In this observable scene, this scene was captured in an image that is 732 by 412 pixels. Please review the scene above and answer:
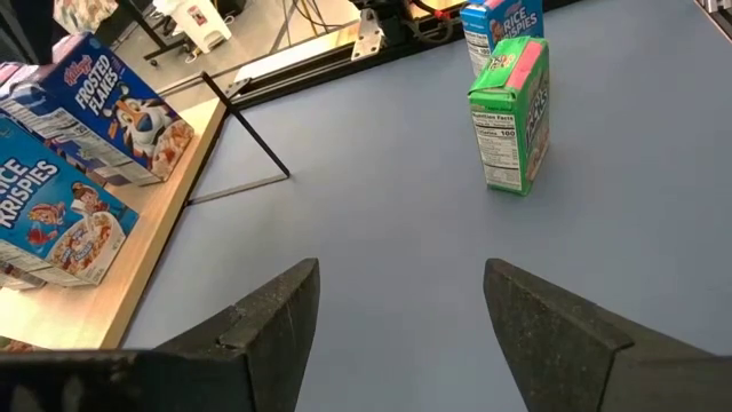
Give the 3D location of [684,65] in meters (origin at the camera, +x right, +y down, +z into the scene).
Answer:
(0.322, -0.147, 0.374)

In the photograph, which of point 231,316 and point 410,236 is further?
point 410,236

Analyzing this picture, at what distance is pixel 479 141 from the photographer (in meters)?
0.326

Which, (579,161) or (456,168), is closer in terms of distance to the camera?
(579,161)

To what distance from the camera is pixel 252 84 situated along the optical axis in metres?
0.732

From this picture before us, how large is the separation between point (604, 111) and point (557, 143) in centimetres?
6.0

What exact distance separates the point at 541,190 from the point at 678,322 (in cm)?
14.8

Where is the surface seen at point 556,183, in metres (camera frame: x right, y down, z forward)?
(0.179, -0.025, 0.353)

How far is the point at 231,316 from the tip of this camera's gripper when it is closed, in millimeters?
54

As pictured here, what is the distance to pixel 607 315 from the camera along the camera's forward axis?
70 mm

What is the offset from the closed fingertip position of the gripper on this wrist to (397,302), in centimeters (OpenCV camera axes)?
(1.6, 6.8, 23.7)

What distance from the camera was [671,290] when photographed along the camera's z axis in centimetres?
26.5

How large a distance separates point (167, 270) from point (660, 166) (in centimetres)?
58.9

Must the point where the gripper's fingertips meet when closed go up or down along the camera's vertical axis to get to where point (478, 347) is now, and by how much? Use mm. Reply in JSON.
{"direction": "down", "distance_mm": 91}

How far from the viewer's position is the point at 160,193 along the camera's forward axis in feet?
1.142

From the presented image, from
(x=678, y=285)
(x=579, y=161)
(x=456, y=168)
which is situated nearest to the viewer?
(x=678, y=285)

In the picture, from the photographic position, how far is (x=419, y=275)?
35.4 centimetres

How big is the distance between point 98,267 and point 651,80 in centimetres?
55.0

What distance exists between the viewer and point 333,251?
1.361 ft

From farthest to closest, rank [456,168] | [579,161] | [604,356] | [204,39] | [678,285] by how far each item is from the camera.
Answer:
[204,39] → [456,168] → [579,161] → [678,285] → [604,356]

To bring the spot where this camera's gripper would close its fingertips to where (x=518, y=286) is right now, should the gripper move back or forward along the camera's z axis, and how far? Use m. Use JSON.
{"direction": "back", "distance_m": 0.024}

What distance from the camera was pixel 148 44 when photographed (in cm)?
431.2

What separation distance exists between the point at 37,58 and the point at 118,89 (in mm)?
58

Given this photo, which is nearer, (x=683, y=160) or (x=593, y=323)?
(x=593, y=323)

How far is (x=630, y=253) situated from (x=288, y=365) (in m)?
0.308

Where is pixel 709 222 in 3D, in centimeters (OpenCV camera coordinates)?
(26.1, 1.0, 28.1)

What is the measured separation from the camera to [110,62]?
0.322 meters
